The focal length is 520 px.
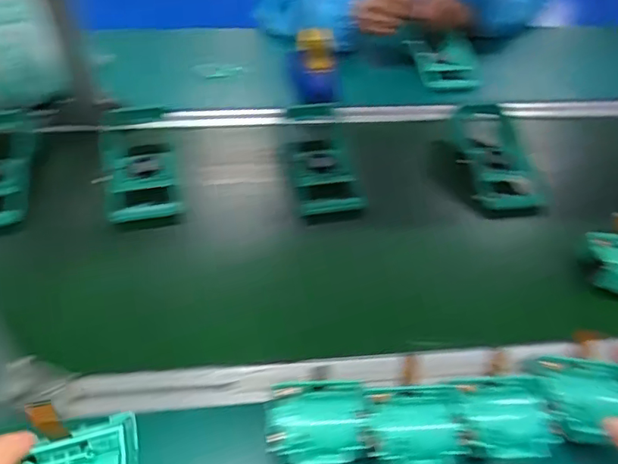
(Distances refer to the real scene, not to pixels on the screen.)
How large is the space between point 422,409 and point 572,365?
0.142 m

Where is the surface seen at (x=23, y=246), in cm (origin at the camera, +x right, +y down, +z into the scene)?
(-40.3, 2.1, 73.7)

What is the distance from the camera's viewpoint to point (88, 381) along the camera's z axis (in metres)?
0.464

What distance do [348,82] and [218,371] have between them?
637mm

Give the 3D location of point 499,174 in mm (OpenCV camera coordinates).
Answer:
(242, -74, 666)

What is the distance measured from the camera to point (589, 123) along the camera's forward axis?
1.328 metres

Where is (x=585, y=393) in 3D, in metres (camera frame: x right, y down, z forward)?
(0.226, 0.132, 0.428)

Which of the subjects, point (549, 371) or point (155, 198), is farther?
point (155, 198)

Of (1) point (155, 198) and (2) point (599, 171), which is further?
(2) point (599, 171)

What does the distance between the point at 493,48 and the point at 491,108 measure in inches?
17.39

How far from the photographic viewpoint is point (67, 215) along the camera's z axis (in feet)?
2.518

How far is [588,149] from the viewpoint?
4.520ft

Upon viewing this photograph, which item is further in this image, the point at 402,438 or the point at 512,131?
the point at 512,131

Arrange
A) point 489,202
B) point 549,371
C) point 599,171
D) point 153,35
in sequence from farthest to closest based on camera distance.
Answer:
point 599,171
point 153,35
point 489,202
point 549,371

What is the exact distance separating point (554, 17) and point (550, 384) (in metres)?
2.562

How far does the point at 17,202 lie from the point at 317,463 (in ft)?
1.535

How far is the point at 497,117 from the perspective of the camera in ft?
2.425

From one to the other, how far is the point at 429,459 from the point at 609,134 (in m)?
1.149

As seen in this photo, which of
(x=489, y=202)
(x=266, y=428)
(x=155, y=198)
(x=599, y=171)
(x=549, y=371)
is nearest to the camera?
(x=266, y=428)

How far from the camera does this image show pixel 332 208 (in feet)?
2.165

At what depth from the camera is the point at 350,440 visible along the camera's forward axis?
1.279 feet

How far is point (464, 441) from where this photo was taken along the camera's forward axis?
1.302 feet

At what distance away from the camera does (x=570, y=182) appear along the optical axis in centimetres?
145.8
